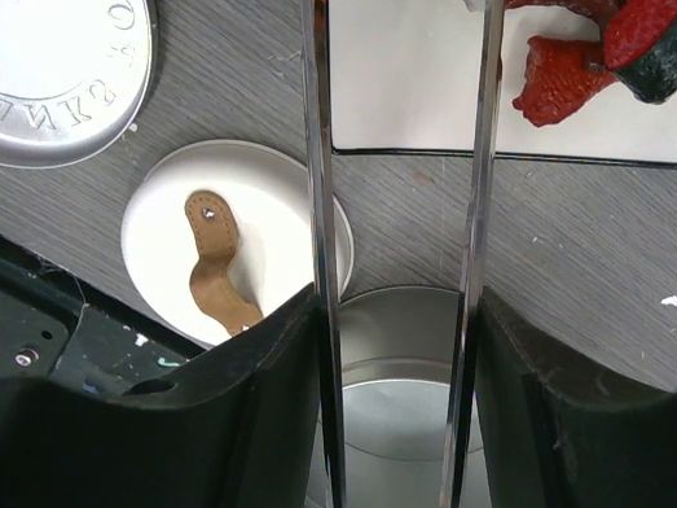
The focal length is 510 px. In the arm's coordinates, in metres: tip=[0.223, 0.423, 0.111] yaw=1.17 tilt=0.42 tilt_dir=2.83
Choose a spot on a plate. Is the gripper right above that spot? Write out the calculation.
Plate: pixel (413, 84)
Spot straight below the gripper: (409, 179)
Offset right in the image ≈ 0.002 m
Offset up in the image ≈ 0.046 m
Image right, in the arm's axes = (cos(yaw), sin(yaw)) = (cos(1.17), sin(1.17)) = (0.390, 0.921)
Image up, in the arm's axes = (-sin(yaw), cos(yaw)) = (-0.921, 0.390)
Move = offset right × image right + offset up × image up = 0.002 × (0.390, 0.921) + 0.046 × (-0.921, 0.390) = (-0.042, 0.020) m
Target = tip + move = (0.223, 0.423) + (-0.042, 0.020) = (0.181, 0.443) m
Distance to move = √((-0.042)² + 0.020²) = 0.047 m
Lined up (within 0.02 m)? 0.047 ≥ 0.02, so no
